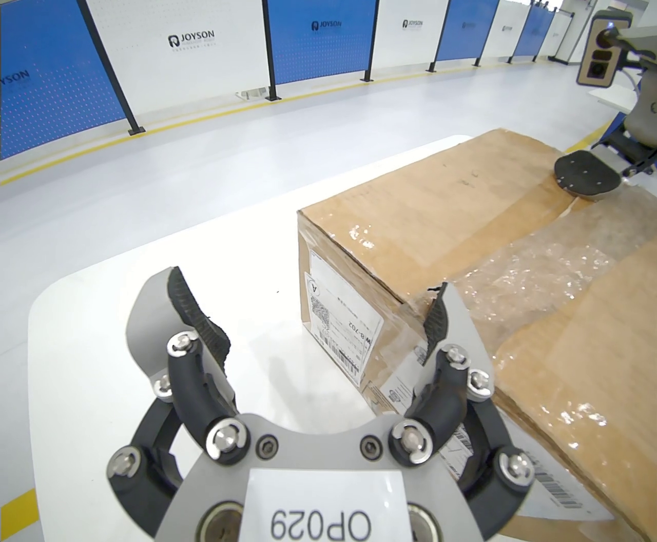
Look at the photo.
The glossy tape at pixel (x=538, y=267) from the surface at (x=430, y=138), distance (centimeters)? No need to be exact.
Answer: 247 cm
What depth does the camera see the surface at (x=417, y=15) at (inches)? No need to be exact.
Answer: 110 in
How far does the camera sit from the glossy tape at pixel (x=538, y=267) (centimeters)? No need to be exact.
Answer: 15 cm
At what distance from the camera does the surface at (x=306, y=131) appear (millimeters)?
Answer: 2160 mm
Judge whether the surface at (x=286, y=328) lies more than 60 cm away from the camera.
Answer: no
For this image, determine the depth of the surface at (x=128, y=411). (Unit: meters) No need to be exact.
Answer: 0.24 m
